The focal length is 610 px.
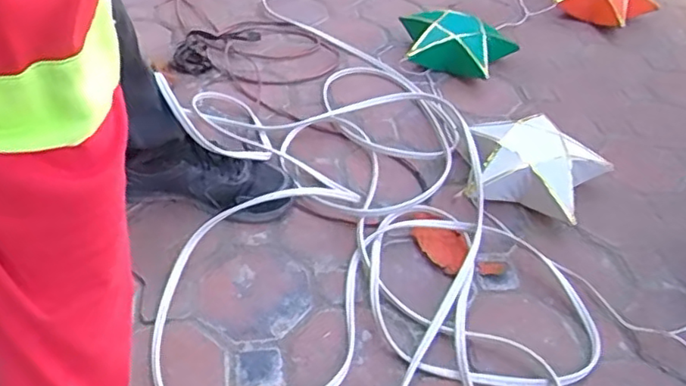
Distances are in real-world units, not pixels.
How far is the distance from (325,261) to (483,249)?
24.1 centimetres

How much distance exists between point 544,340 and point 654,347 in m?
0.15

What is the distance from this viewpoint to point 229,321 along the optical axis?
2.577 feet

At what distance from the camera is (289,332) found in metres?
0.78

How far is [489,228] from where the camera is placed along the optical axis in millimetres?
927

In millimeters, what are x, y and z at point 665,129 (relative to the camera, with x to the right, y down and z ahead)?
(664, -132, 1249)

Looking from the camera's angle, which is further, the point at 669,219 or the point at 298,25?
the point at 298,25

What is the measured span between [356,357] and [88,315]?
47.9 cm

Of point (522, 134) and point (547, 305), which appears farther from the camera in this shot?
point (522, 134)

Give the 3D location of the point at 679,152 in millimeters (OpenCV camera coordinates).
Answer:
(667, -80, 1201)

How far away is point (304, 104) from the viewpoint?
1.15m

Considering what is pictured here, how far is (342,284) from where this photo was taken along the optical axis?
838 mm

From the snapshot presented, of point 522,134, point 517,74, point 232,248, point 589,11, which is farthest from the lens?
point 589,11

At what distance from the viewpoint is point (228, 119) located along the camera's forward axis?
1063mm

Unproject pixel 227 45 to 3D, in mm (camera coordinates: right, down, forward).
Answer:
(-239, -307, 1257)

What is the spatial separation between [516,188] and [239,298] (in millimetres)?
477

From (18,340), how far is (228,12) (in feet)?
4.00

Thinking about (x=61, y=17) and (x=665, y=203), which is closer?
(x=61, y=17)

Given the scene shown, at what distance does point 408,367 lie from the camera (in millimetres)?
749

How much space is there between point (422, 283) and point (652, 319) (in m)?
0.32

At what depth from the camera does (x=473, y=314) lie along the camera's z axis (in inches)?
32.56

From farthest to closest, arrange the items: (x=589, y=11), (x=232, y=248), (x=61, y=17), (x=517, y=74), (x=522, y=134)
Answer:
(x=589, y=11)
(x=517, y=74)
(x=522, y=134)
(x=232, y=248)
(x=61, y=17)

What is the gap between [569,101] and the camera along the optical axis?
1.25 metres
